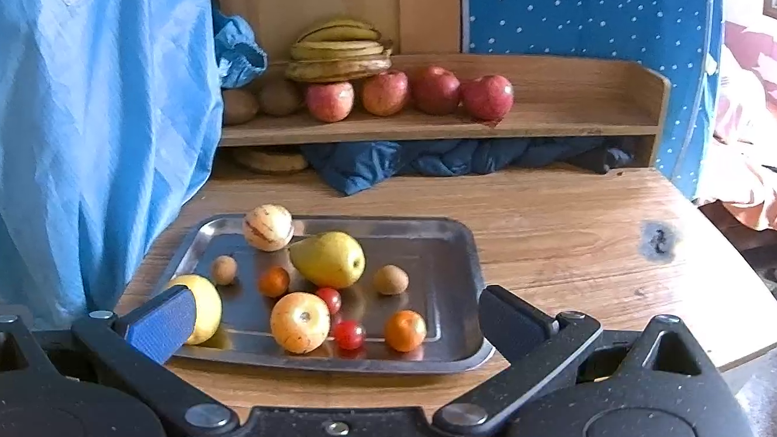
An arrow drawn on the photo from the orange at (405, 333) to the striped melon points which way horizontally, right or left?
left
If a tool must reach the striped melon from the side not facing the orange at (405, 333), is that right or left, from the camera's view?
left
